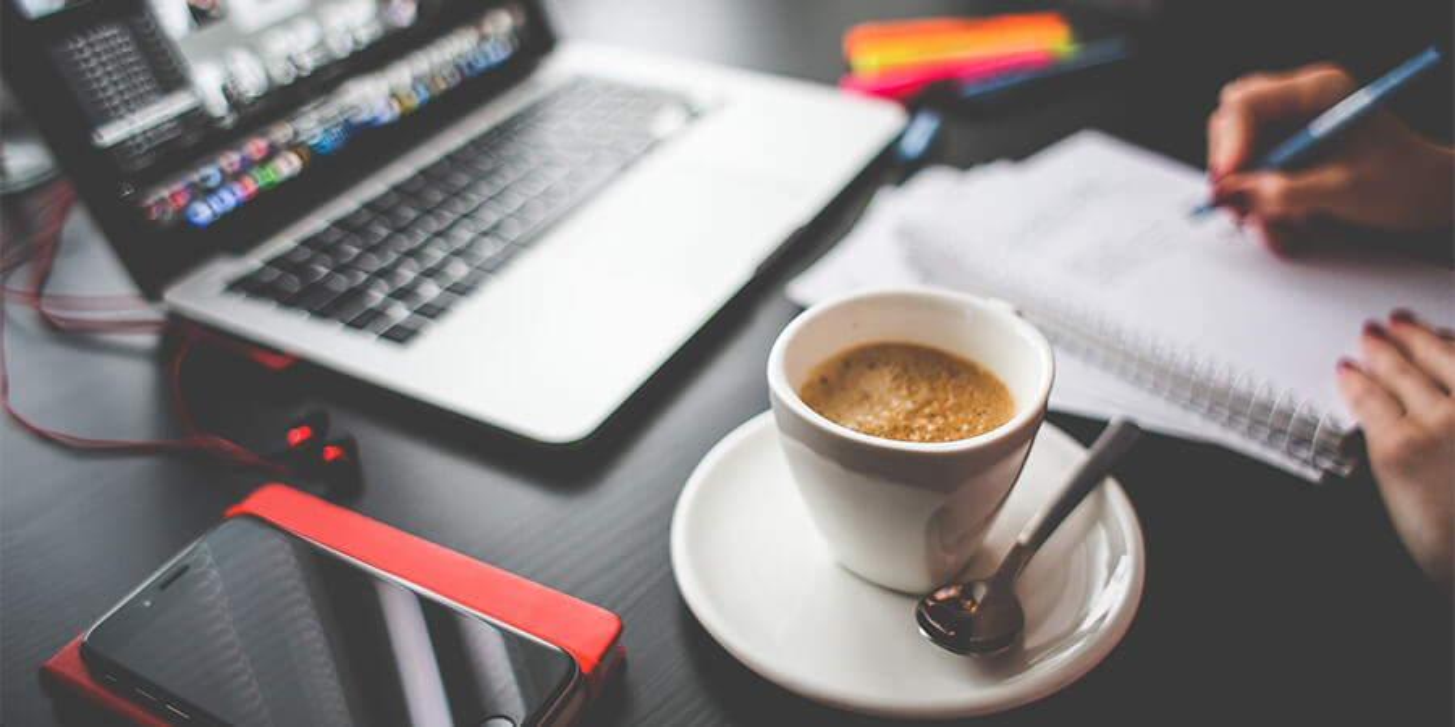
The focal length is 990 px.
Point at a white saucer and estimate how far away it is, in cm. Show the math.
Pixel: (877, 626)
Edges: (673, 567), (1135, 613)
Size in the image = √((1135 − 673)² + (613 − 567)²) = 464 px
Actual size ≈ 14.3 cm
Depth = focal length × actual size ÷ size in the image = 990 × 14.3 ÷ 464 = 30.5 cm
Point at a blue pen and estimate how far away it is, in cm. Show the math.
Pixel: (1342, 118)
Edges: (1193, 215), (1439, 54)
Size in the image = √((1439 − 1193)² + (215 − 54)²) = 294 px
Actual size ≈ 12.8 cm
Depth = focal length × actual size ÷ size in the image = 990 × 12.8 ÷ 294 = 43.1 cm
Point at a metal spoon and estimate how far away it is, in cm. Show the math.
Pixel: (996, 593)
Edges: (943, 647), (1134, 424)
Size in the image = √((1134 − 943)² + (647 − 424)²) = 294 px
Actual size ≈ 8.8 cm
Depth = focal length × actual size ÷ size in the image = 990 × 8.8 ÷ 294 = 29.6 cm
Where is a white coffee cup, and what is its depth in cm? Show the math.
Pixel: (894, 477)
Edges: (881, 584), (930, 289)
Size in the image = √((930 − 881)² + (584 − 289)²) = 299 px
Actual size ≈ 8.8 cm
Depth = focal length × actual size ÷ size in the image = 990 × 8.8 ÷ 299 = 29.1 cm
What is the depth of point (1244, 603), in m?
0.31
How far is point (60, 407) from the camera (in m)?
0.43
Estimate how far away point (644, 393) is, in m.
0.40
